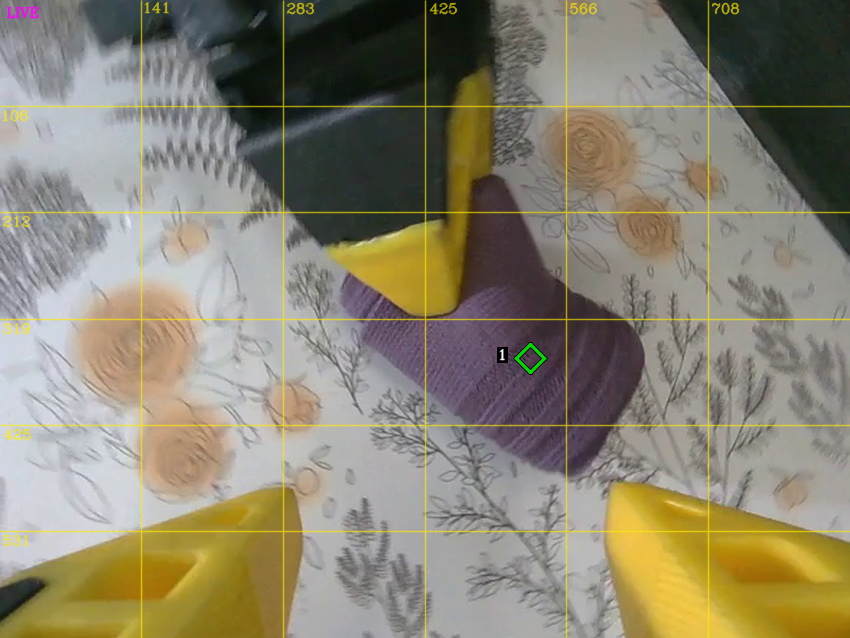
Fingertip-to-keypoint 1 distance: 7 cm.
